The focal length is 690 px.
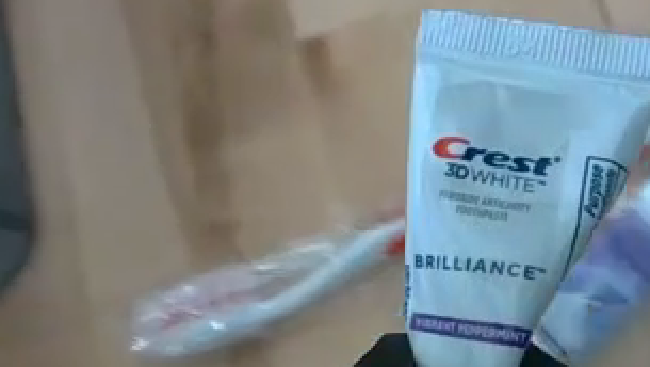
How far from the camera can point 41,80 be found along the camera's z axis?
9.68 inches

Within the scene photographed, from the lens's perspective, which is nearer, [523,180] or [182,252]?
[523,180]

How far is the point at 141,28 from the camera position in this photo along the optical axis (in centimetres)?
23.7

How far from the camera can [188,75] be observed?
8.88 inches

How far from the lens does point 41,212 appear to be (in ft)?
0.762

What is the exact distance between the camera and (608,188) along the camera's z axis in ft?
0.291

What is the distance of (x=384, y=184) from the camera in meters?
0.194

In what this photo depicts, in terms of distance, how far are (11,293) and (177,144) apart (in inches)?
2.87

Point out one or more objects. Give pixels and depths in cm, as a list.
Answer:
- wrapped pink toothbrush (265, 282): 19.8 cm
- white Crest mini tube (523, 218): 8.9 cm

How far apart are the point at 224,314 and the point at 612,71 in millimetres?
136

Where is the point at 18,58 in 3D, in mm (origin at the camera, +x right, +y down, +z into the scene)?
(-104, -42, 252)

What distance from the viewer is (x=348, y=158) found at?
7.87 inches

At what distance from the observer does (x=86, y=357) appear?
0.701 ft

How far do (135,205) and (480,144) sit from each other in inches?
5.96

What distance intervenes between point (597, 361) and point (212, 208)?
4.64 inches

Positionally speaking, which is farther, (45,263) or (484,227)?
(45,263)

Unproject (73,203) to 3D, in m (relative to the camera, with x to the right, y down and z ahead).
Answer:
(-0.080, 0.007, 0.229)
